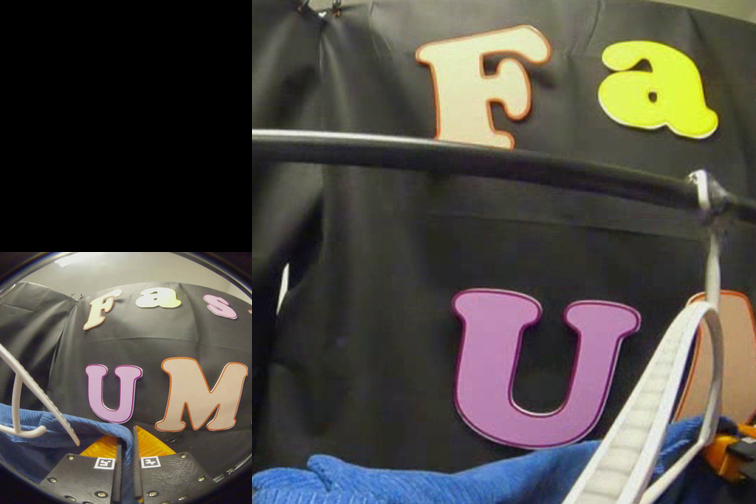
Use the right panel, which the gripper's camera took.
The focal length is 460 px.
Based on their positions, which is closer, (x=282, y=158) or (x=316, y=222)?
(x=282, y=158)

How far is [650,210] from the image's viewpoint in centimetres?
76.9

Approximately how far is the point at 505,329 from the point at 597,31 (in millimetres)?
723

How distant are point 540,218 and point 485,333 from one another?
245 mm

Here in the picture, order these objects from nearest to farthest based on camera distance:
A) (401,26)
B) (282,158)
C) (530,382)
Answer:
(282,158) → (530,382) → (401,26)

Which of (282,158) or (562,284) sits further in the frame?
(562,284)

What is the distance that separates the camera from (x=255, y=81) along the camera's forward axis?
2.477ft

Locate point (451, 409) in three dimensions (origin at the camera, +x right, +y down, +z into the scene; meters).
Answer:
(-0.073, 0.306, 0.747)

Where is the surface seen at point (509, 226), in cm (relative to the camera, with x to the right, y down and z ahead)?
(1.2, -5.0, 82.0)

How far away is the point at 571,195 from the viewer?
80.9 centimetres

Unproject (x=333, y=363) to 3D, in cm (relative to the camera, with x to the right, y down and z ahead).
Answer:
(-31.8, 24.6, 79.7)

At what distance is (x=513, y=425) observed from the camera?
2.353 ft

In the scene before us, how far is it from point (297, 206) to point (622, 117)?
70.2 cm

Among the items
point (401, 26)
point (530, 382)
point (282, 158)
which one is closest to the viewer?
point (282, 158)

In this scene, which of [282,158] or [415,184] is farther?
[415,184]

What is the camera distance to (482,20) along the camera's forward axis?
3.140 ft

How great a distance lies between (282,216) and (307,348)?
12.23 inches

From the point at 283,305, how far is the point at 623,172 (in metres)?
0.814

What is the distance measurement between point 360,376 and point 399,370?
0.264 feet

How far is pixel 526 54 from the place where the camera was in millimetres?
896

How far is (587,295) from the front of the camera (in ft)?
2.492

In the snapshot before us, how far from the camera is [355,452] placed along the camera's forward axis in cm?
73.6

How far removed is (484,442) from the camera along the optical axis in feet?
2.370
